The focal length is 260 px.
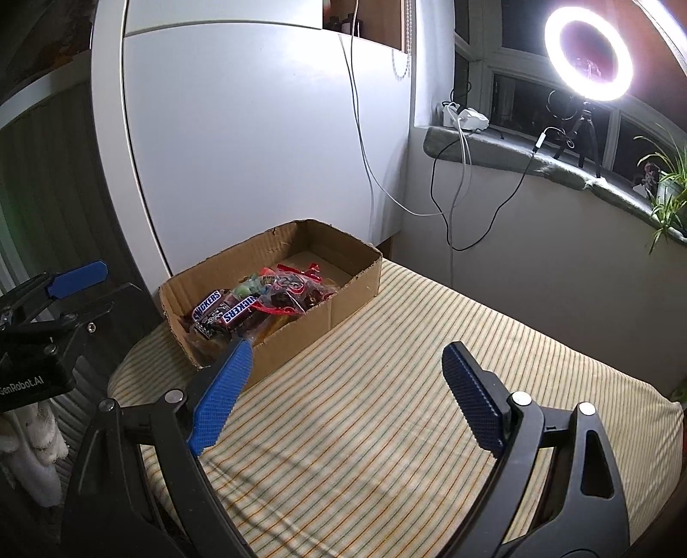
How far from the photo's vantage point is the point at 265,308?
0.25 metres

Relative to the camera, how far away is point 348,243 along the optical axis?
383 mm

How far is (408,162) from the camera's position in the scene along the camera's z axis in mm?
661

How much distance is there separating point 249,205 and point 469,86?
1223mm

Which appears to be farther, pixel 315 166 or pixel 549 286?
pixel 549 286

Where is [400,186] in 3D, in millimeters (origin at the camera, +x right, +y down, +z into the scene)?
(151, -233, 690)

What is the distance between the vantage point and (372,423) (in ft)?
0.72

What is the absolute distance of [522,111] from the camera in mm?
925

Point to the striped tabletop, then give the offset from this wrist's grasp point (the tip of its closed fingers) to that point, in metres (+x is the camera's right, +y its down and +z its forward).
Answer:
(386, 386), offset (0.041, 0.084, 0.125)

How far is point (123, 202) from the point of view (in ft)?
0.70

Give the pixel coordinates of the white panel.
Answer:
(257, 150)

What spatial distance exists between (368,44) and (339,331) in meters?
0.53

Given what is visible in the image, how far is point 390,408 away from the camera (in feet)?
0.76

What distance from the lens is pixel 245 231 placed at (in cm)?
38.3

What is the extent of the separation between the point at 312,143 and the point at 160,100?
0.868 ft

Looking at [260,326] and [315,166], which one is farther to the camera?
[315,166]

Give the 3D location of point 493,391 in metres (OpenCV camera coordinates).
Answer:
(0.048, 0.039, 0.069)

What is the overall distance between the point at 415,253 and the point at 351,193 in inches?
12.83

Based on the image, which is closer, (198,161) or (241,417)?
(241,417)
